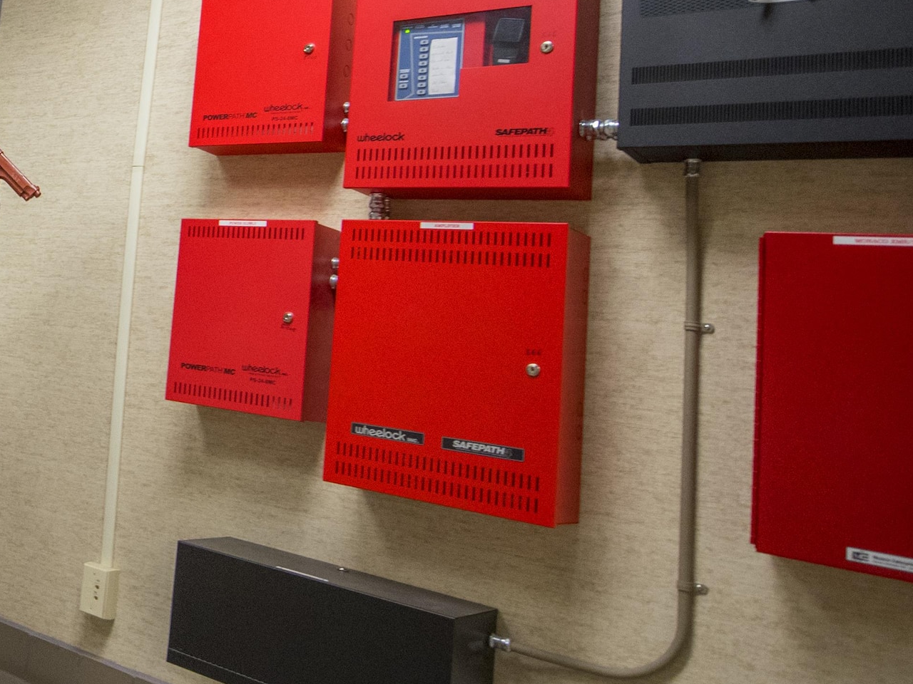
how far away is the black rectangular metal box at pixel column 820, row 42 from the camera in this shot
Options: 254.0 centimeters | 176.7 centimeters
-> 176.7 centimeters
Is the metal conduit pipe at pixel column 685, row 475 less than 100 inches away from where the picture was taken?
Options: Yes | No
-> Yes
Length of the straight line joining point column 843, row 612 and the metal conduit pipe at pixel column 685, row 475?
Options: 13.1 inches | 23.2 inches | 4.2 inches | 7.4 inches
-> 13.1 inches
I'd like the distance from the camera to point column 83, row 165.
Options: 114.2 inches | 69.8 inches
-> 114.2 inches
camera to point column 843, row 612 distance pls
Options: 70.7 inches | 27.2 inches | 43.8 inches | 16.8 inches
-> 70.7 inches
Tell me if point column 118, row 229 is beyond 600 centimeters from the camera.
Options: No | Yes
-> No
